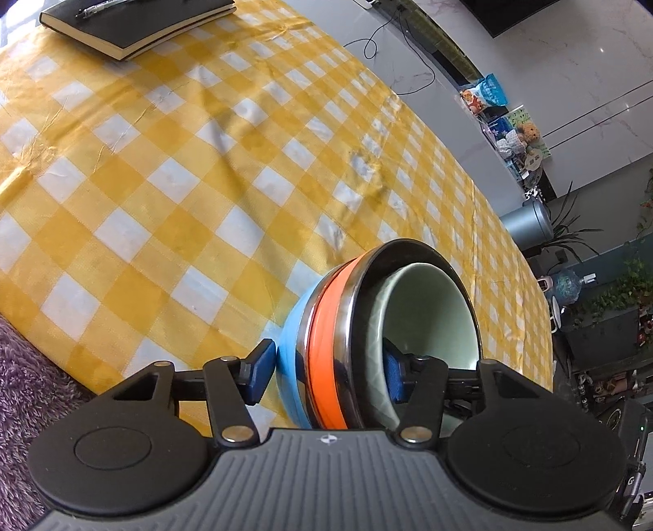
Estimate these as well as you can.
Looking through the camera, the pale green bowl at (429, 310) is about 17.0 cm away.
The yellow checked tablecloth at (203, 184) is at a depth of 19.2 cm.
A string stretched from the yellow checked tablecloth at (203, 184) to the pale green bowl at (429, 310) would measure 16.8 cm.
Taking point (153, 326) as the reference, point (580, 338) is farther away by 200.2 cm.
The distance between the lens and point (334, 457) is 5.3 cm.
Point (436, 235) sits 36.7 cm from the camera.
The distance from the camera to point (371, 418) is 10.5 cm.
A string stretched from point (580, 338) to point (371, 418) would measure 323.6 cm.
